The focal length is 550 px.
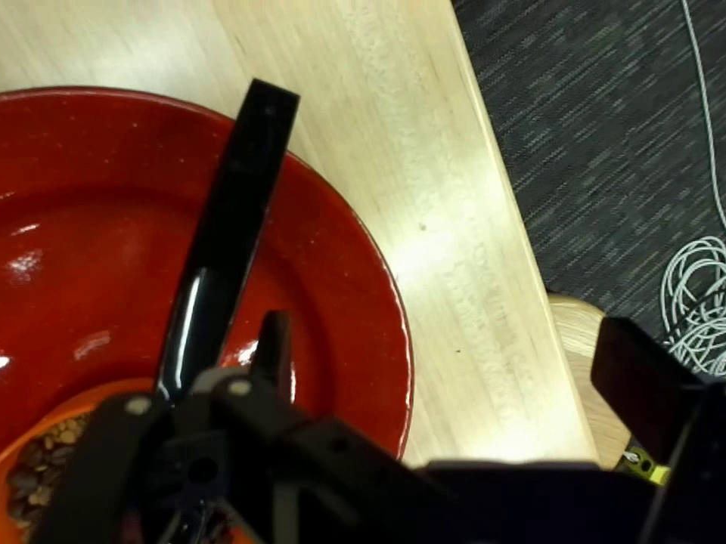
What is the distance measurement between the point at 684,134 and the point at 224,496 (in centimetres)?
182.1

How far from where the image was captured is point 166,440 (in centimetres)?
10.2

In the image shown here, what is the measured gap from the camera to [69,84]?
8.31 inches

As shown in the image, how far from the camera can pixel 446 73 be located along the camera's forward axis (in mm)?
257

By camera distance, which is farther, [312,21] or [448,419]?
[448,419]

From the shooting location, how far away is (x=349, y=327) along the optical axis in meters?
0.251

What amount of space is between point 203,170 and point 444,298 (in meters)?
0.135

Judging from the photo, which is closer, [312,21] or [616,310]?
[312,21]

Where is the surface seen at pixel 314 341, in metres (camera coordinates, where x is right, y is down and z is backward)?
(-0.022, 0.033, -0.257)

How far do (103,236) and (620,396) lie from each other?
0.636 ft

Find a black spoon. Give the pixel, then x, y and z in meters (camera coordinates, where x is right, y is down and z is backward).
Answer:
(231, 227), at (-0.043, -0.014, -0.179)

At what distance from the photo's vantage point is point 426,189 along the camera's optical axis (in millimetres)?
267

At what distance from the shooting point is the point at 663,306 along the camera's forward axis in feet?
5.660

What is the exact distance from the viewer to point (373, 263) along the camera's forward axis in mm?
239

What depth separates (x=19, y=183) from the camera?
0.646 ft

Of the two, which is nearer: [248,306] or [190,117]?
[190,117]

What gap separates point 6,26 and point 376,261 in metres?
0.167

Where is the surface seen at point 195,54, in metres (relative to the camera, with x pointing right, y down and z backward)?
(-0.068, -0.088, -0.223)
